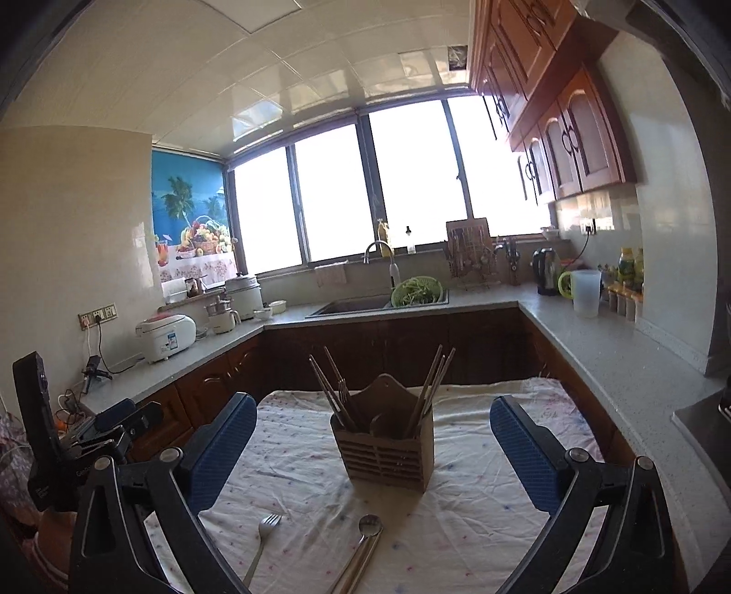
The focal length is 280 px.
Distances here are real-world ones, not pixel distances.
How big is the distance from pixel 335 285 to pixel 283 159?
1.225m

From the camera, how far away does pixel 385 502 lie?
1.221ft

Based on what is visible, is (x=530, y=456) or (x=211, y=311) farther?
(x=211, y=311)

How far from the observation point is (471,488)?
1.190ft

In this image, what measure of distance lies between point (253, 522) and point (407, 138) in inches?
88.82

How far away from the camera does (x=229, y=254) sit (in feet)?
7.354

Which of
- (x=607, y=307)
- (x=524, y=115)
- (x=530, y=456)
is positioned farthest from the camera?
(x=524, y=115)

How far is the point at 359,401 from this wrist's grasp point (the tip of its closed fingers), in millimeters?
343

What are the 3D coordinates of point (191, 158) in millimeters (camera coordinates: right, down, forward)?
(-1503, -1296, 1723)

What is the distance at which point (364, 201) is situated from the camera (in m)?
2.015

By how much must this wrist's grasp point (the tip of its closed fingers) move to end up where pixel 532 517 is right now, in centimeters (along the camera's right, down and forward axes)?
(22.4, 24.9, 13.8)

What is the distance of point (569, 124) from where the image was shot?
0.681 metres

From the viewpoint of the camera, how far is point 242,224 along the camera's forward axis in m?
2.316

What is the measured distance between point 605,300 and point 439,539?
45.66 inches

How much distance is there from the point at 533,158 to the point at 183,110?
2.118 m

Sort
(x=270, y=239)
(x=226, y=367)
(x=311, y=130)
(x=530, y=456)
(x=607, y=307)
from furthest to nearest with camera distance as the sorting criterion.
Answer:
1. (x=270, y=239)
2. (x=311, y=130)
3. (x=226, y=367)
4. (x=607, y=307)
5. (x=530, y=456)

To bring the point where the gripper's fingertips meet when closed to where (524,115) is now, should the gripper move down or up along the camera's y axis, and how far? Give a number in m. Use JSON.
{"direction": "up", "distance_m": 0.957}

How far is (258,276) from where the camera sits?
2270 millimetres

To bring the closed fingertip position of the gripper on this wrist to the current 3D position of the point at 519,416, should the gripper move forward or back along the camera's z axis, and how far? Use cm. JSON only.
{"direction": "back", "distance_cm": 4.3}

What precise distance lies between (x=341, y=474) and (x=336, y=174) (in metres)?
2.106

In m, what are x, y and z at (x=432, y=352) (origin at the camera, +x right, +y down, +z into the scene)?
(0.304, 0.191, 1.378)

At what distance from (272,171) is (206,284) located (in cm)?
111.2

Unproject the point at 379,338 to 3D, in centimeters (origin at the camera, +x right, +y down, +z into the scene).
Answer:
(4.0, 12.5, 143.3)

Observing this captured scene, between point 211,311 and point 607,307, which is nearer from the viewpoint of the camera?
point 607,307

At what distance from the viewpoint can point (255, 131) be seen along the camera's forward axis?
186.0cm

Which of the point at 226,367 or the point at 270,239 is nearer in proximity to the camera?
the point at 226,367

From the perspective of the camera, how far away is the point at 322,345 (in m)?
1.531
